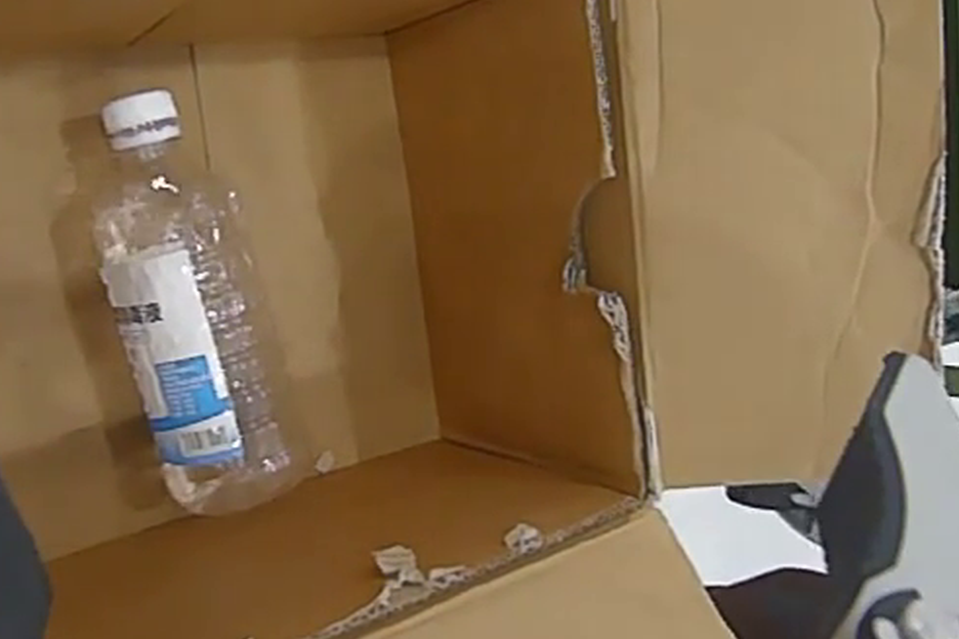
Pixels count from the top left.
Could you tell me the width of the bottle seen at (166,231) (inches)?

2.3 in

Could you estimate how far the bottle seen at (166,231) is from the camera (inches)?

15.0 in

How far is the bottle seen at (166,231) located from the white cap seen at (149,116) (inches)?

2.0 in

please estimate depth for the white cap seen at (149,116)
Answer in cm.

38.6 cm

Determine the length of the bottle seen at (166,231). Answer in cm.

18.4 cm

